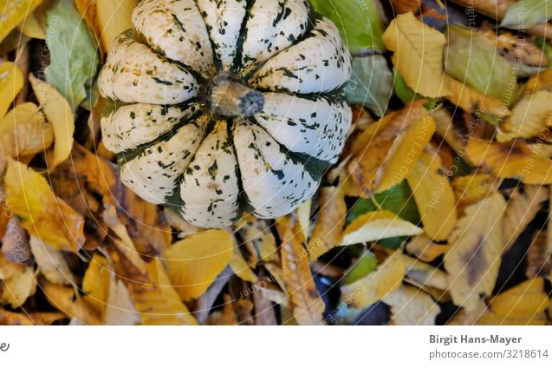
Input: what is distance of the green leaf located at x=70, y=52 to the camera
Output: About 404 mm
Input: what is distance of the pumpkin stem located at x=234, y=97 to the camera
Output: About 331 mm
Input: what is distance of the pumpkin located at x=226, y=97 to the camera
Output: About 335 mm
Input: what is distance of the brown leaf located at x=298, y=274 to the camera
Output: About 399 mm
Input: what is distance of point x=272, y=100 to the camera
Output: About 347 mm
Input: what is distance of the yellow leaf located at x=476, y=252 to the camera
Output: About 398 mm
